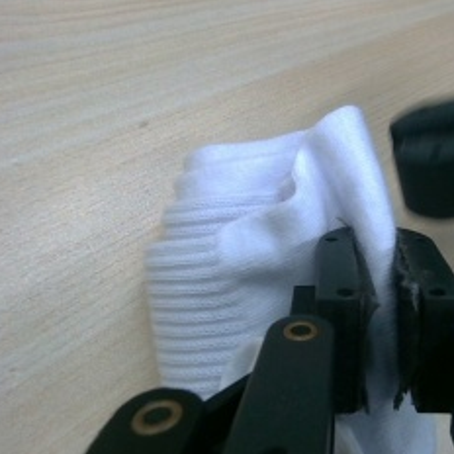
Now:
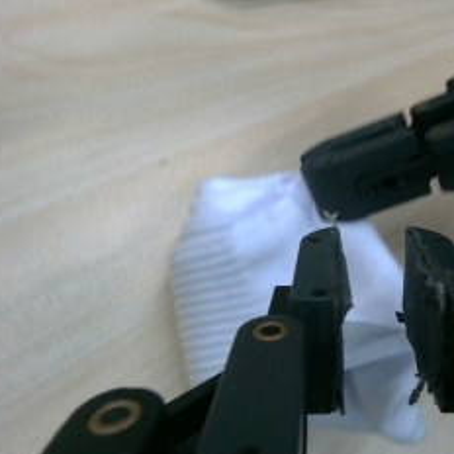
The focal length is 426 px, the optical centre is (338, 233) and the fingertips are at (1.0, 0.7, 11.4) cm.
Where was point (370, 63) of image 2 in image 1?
[394, 14]
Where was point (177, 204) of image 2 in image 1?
[160, 178]
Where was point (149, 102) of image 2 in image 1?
[128, 49]
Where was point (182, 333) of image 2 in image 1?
[162, 343]
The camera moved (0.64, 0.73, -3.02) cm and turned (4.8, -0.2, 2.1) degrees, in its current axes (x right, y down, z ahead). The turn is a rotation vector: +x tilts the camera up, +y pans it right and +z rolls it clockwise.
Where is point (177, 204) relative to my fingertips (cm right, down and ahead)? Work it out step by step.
In image 1: (160, 178)
Lens distortion: small
Without the rotation = (160, 178) rotated by (-4.8, 0.2, -2.1) degrees = (162, 220)
Parallax in y = 220 - 204 = 16 px
Pixels from centre = 220 - 233 = -13 px
Depth = (focal length · move down - pixels from centre · move ahead) / parallax = (426 · 0.73 - (-13) · (-3.02)) / 16 = (310.98 - 39.26) / 16 = 271.72 / 16 = 17.0 cm
Right of the camera = (x - centre x) · depth / focal length = (177 - 338) · 17.0 / 426 = -6.4 cm
Down from the camera = (y - centre y) · depth / focal length = (204 - 233) · 17.0 / 426 = -1.2 cm
From the fingertips = (right, down, depth) - fingertips = (-6.4, -1.2, 17.0) - (1.0, 0.7, 11.4) = (-7.4, -1.9, 5.6) cm
Between the fingers? no
